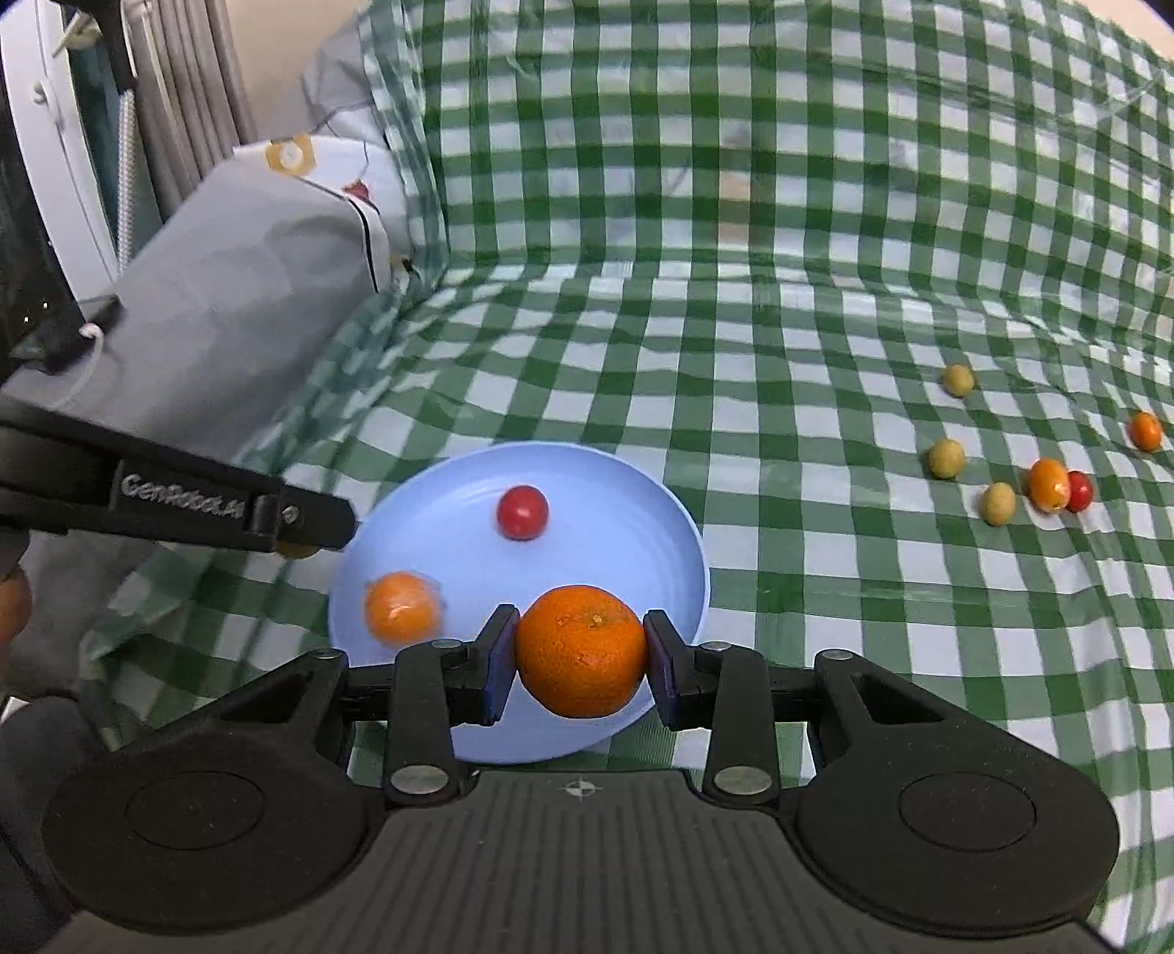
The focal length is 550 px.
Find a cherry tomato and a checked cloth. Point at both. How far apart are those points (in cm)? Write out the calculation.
Cherry tomato: pixel (522, 512), depth: about 30.3 cm
Checked cloth: pixel (734, 331), depth: about 44.9 cm
Difference in the image plane: about 22.3 cm
Depth difference = 44.9 - 30.3 = 14.6 cm
Straight-line distance = sqrt(difference in the image plane^2 + depth difference^2) = sqrt(22.3^2 + 14.6^2) = 26.7 cm
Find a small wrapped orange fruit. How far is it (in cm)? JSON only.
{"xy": [402, 607], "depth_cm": 25.3}
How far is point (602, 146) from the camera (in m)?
0.491
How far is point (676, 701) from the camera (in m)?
0.095
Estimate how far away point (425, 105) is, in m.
0.480
